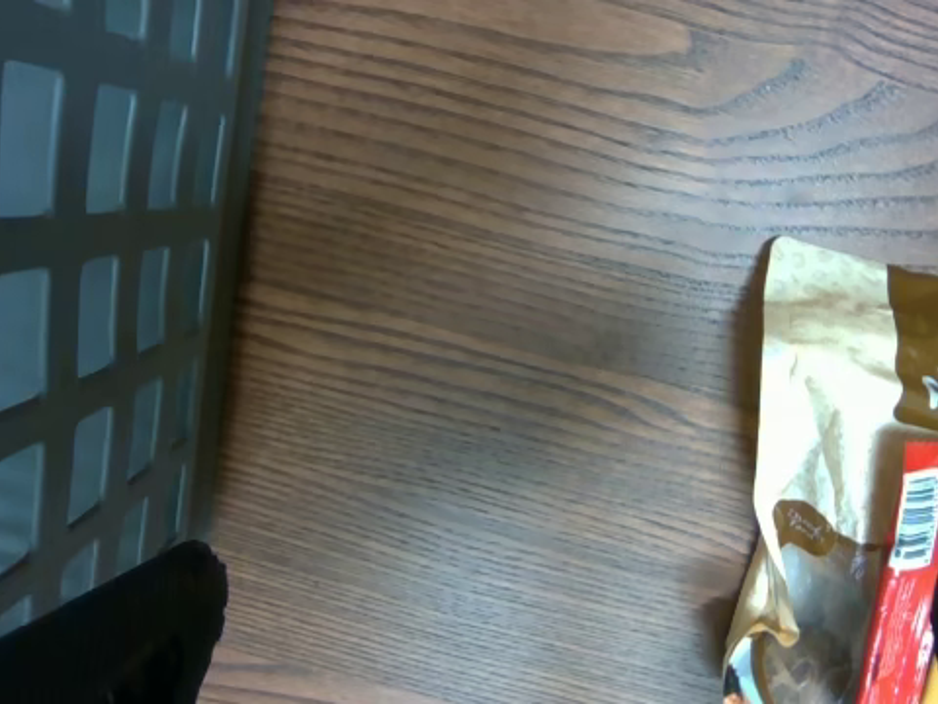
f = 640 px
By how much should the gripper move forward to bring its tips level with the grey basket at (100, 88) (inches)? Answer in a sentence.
In the gripper's forward direction, the gap from the tips to the grey basket at (100, 88) measures 3.2in.
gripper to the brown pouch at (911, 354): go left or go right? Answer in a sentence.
In the photo, the brown pouch at (911, 354) is found to the right of the gripper.
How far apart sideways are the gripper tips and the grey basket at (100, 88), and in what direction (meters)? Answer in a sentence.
Taken left-right from the claw, the grey basket at (100, 88) is located 0.103m left.
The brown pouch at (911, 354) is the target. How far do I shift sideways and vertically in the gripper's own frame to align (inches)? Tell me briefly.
It's 4.6in right and 0.8in down in the gripper's frame.
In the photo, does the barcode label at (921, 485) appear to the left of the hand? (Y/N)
N.
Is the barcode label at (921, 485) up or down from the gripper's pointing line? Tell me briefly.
Move down.
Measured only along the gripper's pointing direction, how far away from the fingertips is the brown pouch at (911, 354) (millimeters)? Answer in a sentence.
The fingertips would draw even with the brown pouch at (911, 354) after a forward move of 119mm.
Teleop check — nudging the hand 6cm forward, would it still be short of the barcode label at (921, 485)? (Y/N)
Y.
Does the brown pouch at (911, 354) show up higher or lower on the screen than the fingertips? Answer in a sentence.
The brown pouch at (911, 354) is higher in the picture.
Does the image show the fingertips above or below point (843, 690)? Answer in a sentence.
The fingertips appear above point (843, 690) in the image.
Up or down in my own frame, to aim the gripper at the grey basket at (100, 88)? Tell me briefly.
You'd move up.
